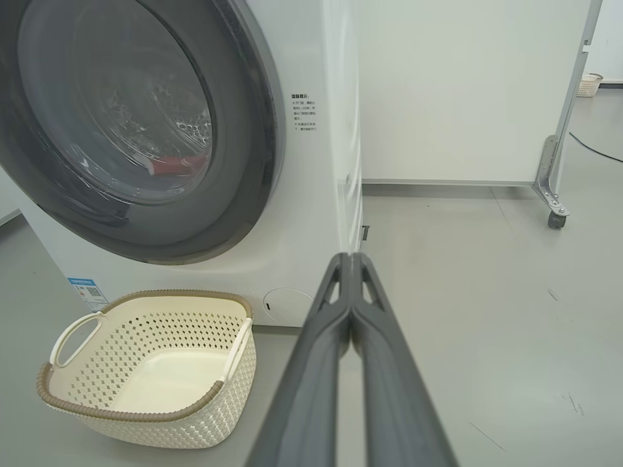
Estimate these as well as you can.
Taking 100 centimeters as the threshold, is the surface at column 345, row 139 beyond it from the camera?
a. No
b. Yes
a

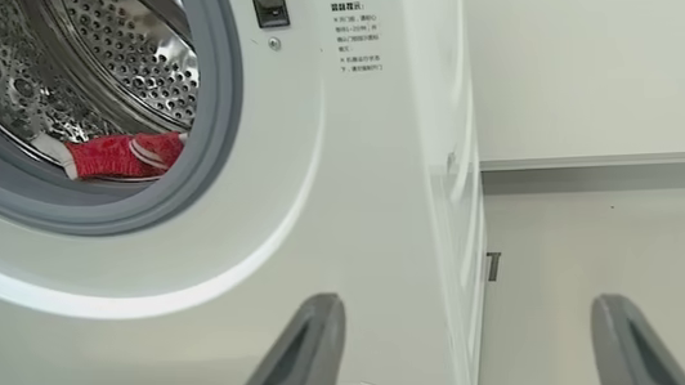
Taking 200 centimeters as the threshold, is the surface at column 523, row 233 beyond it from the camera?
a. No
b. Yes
a

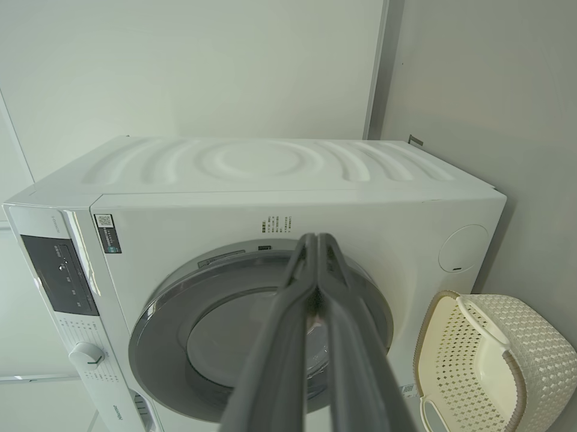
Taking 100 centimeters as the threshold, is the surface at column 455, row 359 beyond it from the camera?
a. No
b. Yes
a

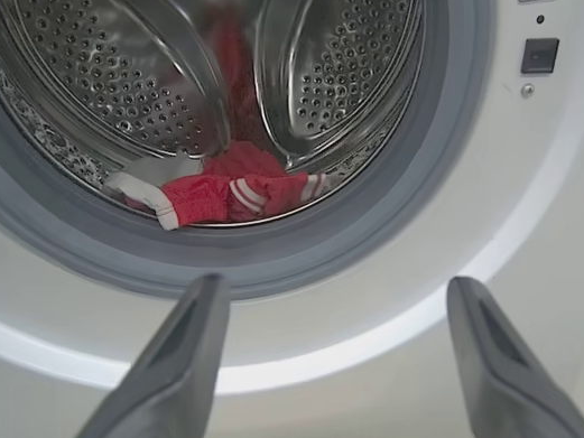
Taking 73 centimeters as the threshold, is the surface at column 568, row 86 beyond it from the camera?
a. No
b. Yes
a

